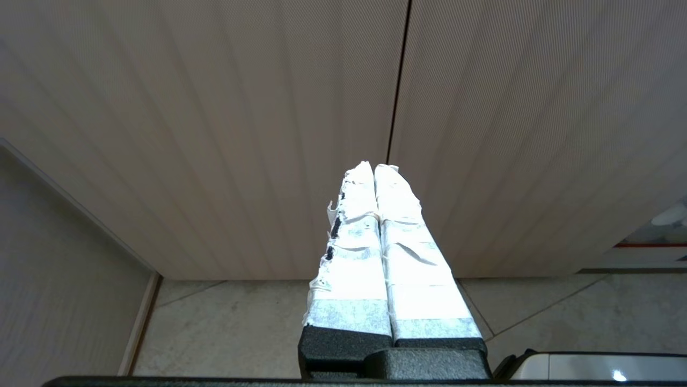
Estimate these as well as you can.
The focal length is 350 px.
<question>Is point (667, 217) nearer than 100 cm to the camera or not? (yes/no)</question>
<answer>yes</answer>
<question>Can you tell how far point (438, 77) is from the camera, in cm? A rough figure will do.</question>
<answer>About 31 cm.</answer>
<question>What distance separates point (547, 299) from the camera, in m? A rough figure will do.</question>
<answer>Its depth is about 0.75 m.</answer>
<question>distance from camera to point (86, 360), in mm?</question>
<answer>The camera is 563 mm from point (86, 360).</answer>
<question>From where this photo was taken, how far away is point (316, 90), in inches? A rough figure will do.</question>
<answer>About 13 in from the camera.</answer>
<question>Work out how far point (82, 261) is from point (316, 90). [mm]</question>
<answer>It's about 503 mm.</answer>
